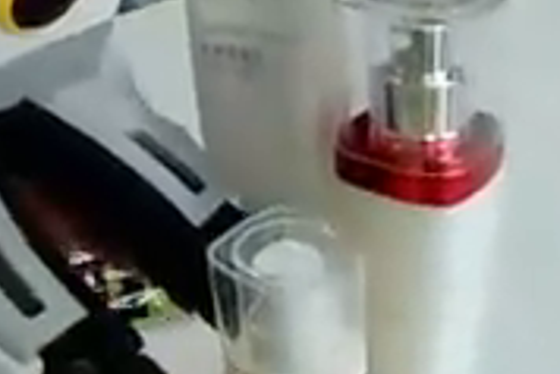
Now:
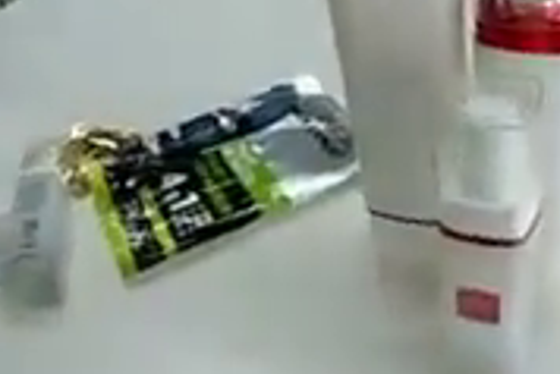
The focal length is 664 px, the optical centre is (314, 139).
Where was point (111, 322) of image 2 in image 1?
out of view
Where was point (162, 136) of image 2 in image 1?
hidden
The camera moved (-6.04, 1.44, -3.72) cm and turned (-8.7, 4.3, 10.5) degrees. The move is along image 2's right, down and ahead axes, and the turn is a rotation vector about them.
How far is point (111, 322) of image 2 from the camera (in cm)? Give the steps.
In image 1: out of view, so can't triangulate
Depth: about 29.3 cm
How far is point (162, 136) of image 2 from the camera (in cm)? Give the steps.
In image 1: hidden, so can't triangulate
Depth: about 40.7 cm
